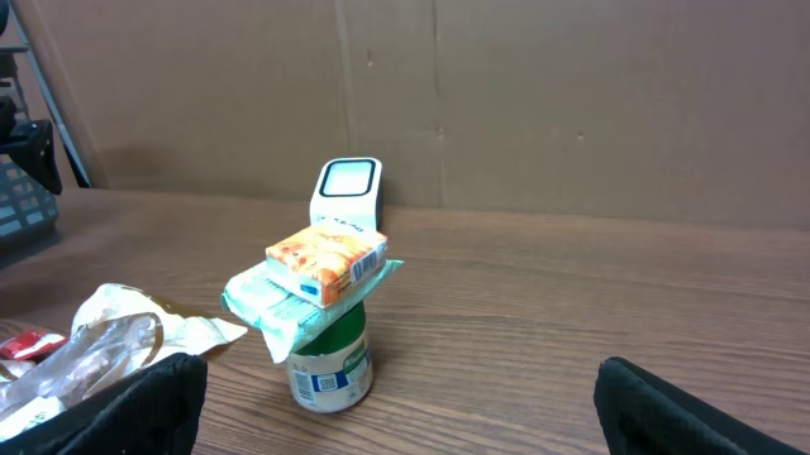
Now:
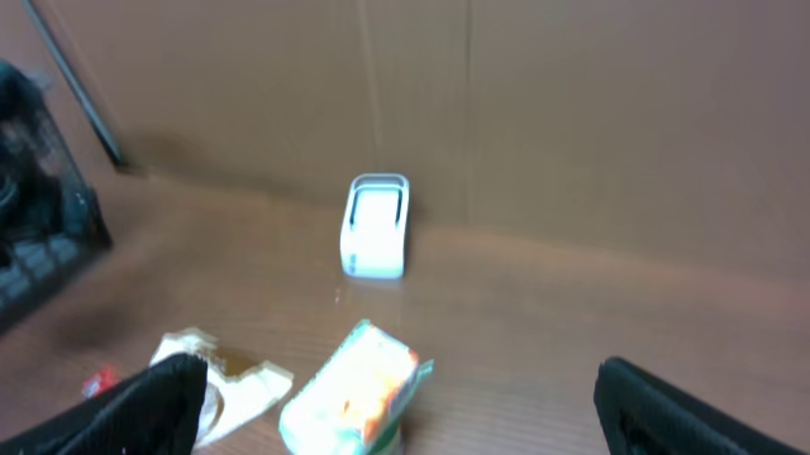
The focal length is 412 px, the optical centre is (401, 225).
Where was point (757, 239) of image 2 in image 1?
[722, 189]
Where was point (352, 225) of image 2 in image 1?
[322, 194]
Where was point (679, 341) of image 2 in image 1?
[664, 276]
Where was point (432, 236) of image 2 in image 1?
[405, 216]
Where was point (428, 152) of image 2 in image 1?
[400, 132]
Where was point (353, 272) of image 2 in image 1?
hidden
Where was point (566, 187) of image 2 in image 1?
[534, 154]
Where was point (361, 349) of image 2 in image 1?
[325, 224]
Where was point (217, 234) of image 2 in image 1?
[179, 225]
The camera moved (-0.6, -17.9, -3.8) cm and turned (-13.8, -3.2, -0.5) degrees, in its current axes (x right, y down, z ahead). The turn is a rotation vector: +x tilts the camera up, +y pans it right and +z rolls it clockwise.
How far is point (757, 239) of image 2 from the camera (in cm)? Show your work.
Same point in image 1: (722, 189)
Lens distortion: small
Corrected for the turn = (722, 189) rotated by (13.8, 3.2, 0.5) degrees = (780, 84)
Disparity in y = 84 − 239 = -155 px
Pixels from centre = 84 − 225 = -141 px
Depth = (focal length × move down − pixels from centre × move ahead) / disparity = (412 × (-17.9) − (-141) × (-3.8)) / (-155) = (-7374.8 − 535.8) / (-155) = -7910.6 / (-155) = 51.0 cm
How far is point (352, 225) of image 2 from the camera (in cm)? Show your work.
Same point in image 1: (322, 194)
Lens distortion: small
Corrected for the turn = (322, 194) rotated by (13.8, 3.2, 0.5) degrees = (343, 90)
Disparity in y = 90 − 225 = -135 px
Pixels from centre = 90 − 225 = -135 px
Depth = (focal length × move down − pixels from centre × move ahead) / disparity = (412 × (-17.9) − (-135) × (-3.8)) / (-135) = (-7374.8 − 513) / (-135) = -7887.8 / (-135) = 58.4 cm
